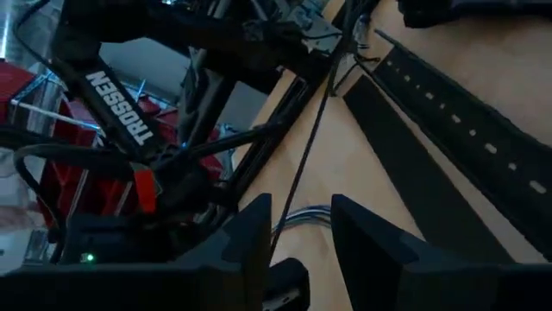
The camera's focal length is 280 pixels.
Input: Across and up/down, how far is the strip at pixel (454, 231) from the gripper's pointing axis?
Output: right 15.7 centimeters / down 10.2 centimeters
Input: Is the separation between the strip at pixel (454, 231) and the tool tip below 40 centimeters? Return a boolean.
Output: true
